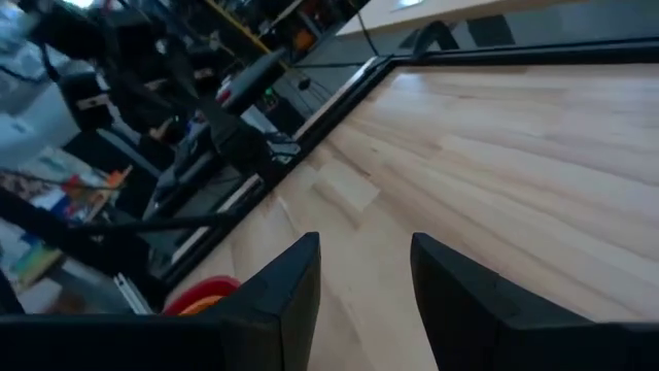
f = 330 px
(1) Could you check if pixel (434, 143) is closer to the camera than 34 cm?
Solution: Nope
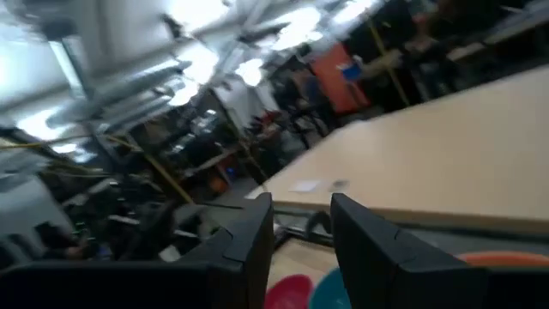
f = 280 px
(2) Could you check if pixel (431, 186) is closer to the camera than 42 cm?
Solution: Nope
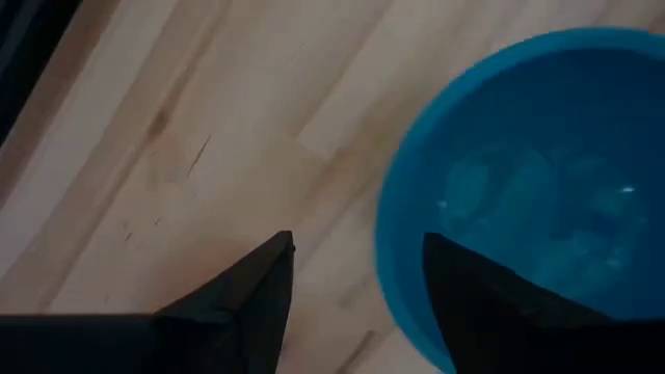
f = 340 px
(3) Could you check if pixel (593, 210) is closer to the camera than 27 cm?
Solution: Yep
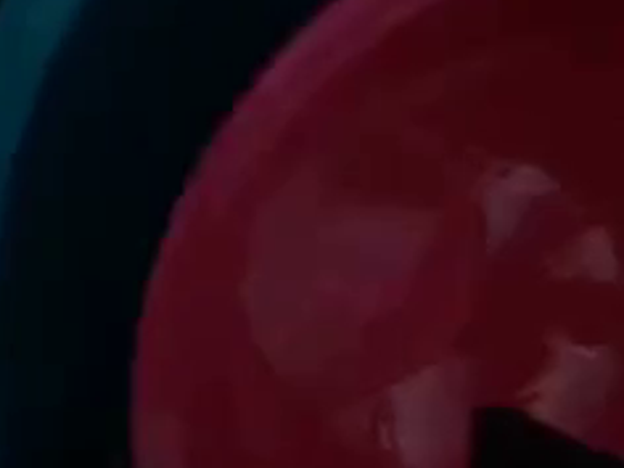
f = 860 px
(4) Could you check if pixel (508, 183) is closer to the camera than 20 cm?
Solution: Yep
